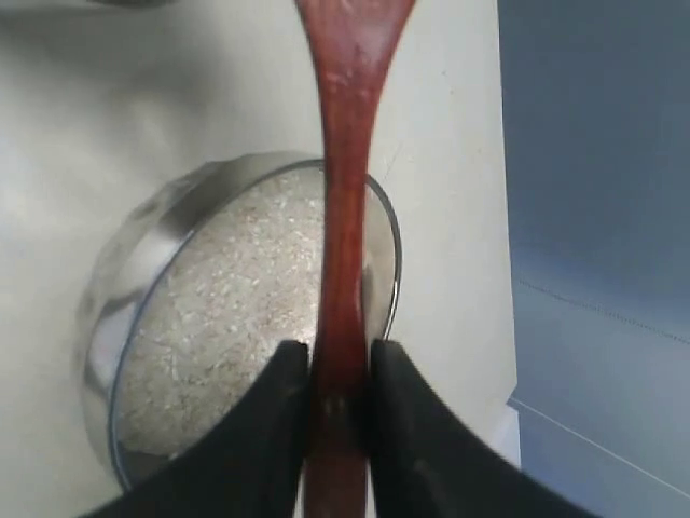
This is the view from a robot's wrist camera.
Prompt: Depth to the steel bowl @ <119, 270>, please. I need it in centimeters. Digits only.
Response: 15.2

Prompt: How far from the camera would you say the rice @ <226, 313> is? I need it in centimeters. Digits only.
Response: 20.2

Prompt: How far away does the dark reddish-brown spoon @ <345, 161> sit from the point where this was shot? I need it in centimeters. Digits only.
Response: 9.8

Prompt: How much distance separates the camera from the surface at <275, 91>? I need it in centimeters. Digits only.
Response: 24.0

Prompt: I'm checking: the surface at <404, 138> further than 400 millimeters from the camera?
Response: no

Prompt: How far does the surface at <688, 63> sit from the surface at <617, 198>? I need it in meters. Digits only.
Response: 0.200

